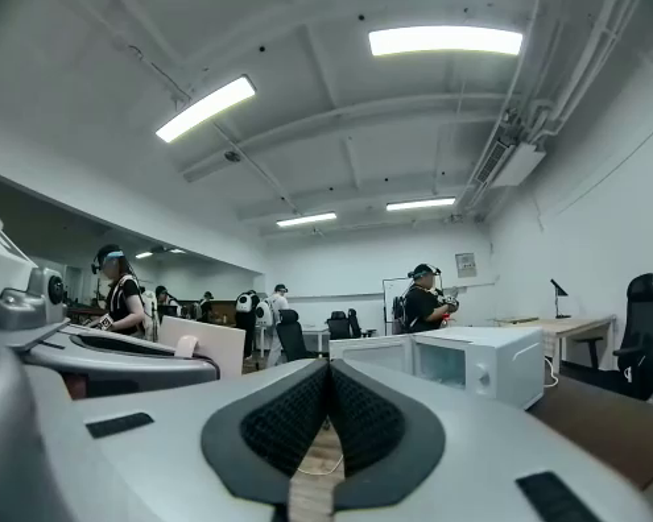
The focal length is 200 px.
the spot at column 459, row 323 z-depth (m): 3.8
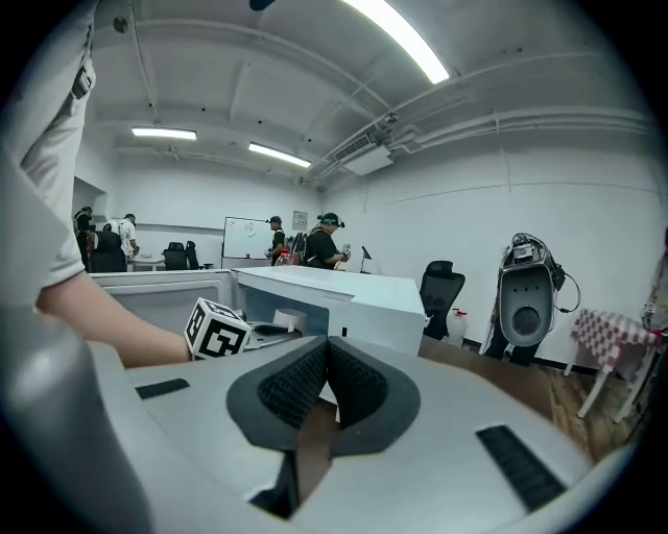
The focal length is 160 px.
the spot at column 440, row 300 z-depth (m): 1.3
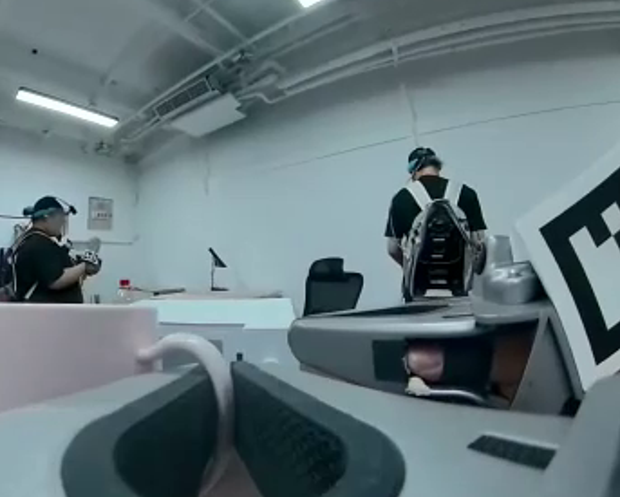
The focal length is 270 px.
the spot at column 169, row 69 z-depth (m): 2.6
